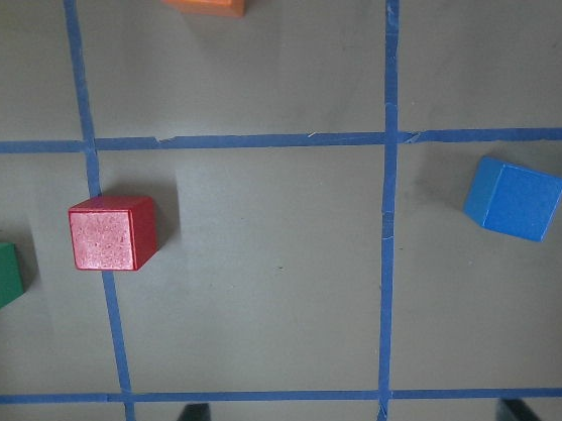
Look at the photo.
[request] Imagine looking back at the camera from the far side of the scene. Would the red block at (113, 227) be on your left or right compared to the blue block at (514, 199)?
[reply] Right
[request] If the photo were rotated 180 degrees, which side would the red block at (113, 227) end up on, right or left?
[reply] Right
